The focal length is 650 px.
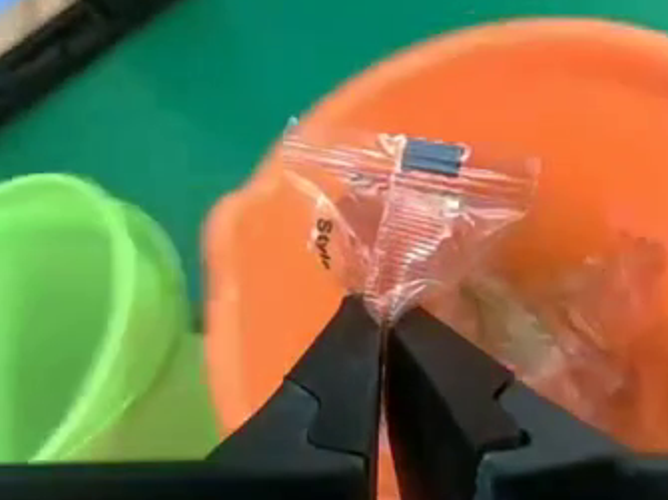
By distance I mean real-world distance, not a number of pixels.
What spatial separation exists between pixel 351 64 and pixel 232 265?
25.2 centimetres

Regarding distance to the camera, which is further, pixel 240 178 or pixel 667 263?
pixel 240 178

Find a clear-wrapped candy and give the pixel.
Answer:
(399, 204)

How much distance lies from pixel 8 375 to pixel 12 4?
447 millimetres

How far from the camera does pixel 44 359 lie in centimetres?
34.6

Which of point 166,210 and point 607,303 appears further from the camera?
point 166,210

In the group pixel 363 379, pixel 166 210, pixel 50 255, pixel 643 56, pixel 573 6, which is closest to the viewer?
pixel 363 379

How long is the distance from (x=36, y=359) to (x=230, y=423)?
0.697ft

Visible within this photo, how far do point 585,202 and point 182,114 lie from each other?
30.8cm

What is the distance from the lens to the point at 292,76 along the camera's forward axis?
0.428m

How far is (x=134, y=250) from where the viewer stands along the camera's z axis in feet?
0.821

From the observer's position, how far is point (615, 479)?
0.038 metres

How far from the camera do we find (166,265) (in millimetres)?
273

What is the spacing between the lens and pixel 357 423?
0.066 m

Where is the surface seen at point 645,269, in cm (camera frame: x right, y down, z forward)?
(10.4, 0.6, 21.8)

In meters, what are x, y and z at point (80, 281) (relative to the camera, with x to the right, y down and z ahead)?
(-0.129, 0.016, 0.330)

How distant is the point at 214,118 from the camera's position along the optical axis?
43.8 centimetres

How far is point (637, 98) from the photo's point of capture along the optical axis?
0.627ft
